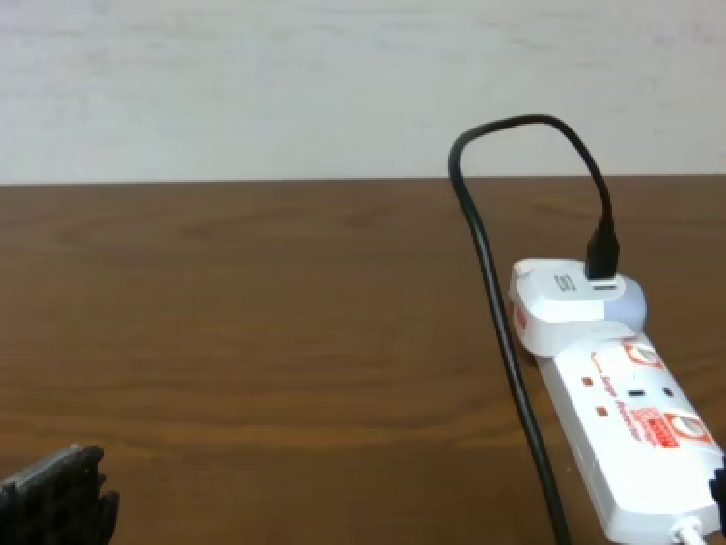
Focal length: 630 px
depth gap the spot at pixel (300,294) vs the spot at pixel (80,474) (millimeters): 348
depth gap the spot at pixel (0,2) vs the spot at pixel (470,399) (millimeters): 191
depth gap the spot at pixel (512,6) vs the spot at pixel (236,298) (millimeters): 99
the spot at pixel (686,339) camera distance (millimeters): 387
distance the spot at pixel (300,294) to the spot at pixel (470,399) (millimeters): 152
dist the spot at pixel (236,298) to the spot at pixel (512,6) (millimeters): 346
